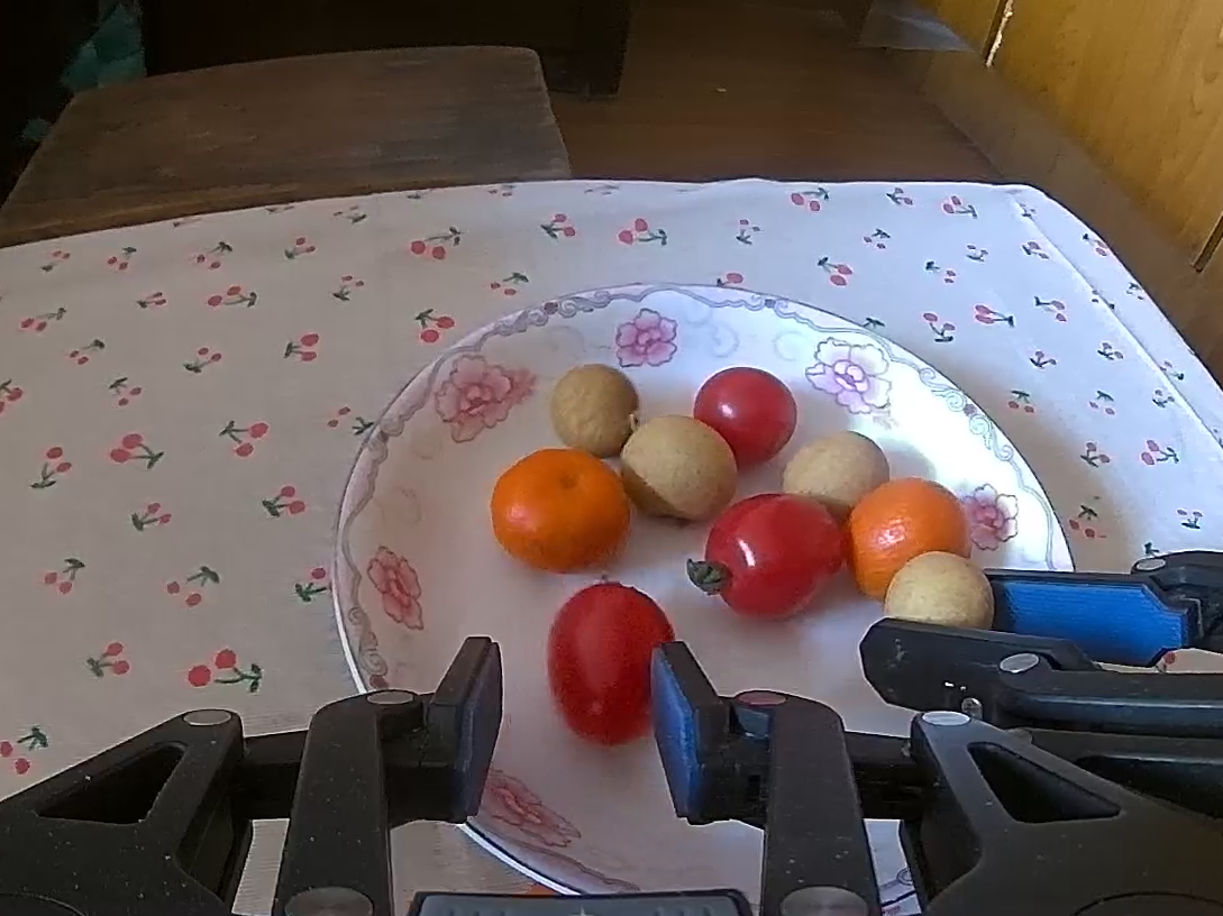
Q: To have a horizontal scan of the image reach the oval tomato located at (604, 660) only after the brown fruit located at (939, 591), should it begin at the left or right edge?
[a] right
[b] left
A: [a]
Q: If I want a cropped picture showing the oval tomato located at (604, 660) without the brown fruit located at (939, 591), should I cut from the left or right side?
[a] left
[b] right
A: [b]
